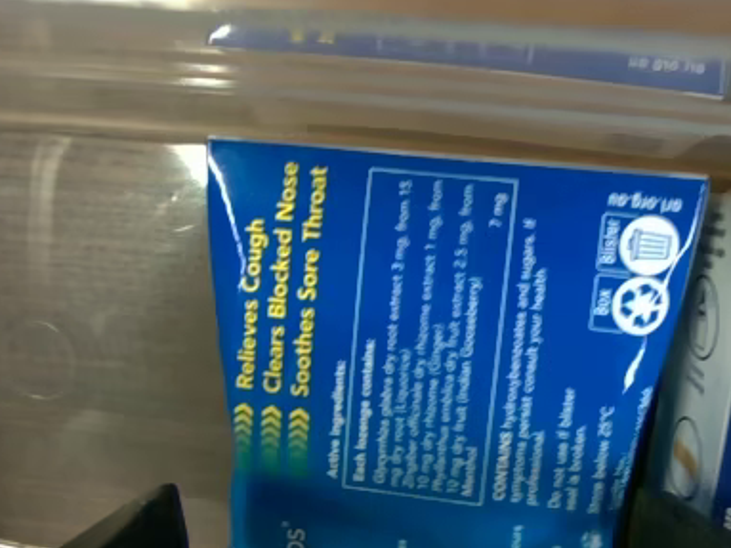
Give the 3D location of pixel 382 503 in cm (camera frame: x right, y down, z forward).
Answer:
(0.3, 3.5, 9.4)

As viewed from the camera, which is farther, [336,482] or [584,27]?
[584,27]

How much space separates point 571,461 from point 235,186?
0.064 meters

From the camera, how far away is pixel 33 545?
6.60 inches

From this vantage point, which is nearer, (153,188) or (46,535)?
(153,188)

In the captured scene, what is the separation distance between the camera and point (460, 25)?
0.125 m

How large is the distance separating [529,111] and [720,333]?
5.9 centimetres

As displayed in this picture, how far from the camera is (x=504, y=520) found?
9.1 cm

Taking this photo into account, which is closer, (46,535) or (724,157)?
(724,157)

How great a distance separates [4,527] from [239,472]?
109 mm

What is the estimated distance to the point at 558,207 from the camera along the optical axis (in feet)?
0.274

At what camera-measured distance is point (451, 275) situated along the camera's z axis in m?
0.087

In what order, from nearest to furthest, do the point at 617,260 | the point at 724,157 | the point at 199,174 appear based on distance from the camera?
the point at 617,260 → the point at 724,157 → the point at 199,174

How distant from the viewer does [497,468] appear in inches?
3.54

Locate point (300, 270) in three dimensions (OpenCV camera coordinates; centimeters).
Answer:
(-0.9, -0.1, 9.1)

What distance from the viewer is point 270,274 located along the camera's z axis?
0.303ft

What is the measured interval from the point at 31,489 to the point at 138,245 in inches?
2.85

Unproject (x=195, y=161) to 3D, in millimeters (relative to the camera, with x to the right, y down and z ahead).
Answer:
(-37, -25, 141)

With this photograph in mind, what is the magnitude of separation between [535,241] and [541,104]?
0.051m

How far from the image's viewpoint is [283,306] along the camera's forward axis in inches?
3.63

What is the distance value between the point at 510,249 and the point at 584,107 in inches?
2.09

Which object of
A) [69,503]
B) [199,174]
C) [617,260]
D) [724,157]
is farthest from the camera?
[69,503]

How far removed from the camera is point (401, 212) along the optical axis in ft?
0.289
